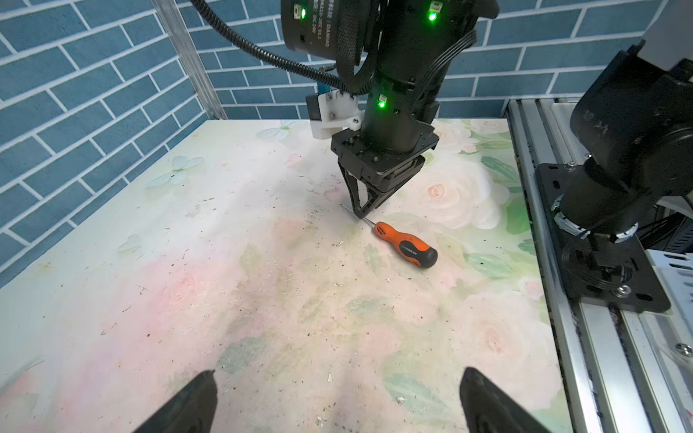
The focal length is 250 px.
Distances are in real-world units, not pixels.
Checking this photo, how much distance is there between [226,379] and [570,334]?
0.316m

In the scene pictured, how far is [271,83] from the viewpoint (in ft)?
1.982

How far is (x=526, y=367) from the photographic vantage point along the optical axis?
0.682 feet

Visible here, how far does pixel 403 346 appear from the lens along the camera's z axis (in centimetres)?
22.7

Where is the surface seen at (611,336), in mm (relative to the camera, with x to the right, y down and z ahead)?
(229, 96, 216)

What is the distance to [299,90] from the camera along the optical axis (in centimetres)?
59.7

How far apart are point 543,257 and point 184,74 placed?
32.06 inches

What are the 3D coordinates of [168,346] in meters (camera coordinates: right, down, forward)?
(-0.193, 0.131, 0.253)

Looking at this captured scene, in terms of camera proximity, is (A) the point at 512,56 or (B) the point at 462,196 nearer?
(B) the point at 462,196

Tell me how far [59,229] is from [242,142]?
1.165 ft

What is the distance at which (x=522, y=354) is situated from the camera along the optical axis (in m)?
0.215

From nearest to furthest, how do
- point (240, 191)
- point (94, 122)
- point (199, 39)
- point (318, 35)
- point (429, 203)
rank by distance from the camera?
1. point (318, 35)
2. point (429, 203)
3. point (240, 191)
4. point (94, 122)
5. point (199, 39)

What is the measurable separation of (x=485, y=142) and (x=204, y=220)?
477mm

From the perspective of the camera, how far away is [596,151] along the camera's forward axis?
0.219m

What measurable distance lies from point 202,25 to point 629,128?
717mm

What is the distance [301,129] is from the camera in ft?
1.770

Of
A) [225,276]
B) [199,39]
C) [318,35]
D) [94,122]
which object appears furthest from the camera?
[199,39]

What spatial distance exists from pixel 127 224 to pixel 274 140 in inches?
11.60

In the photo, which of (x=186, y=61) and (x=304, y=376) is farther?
(x=186, y=61)

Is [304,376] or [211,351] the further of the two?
[211,351]

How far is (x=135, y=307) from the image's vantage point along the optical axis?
0.290 m

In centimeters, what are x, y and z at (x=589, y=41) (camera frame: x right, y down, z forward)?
(37.7, -25.3, 41.6)

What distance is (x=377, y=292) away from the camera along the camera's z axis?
26.6 cm
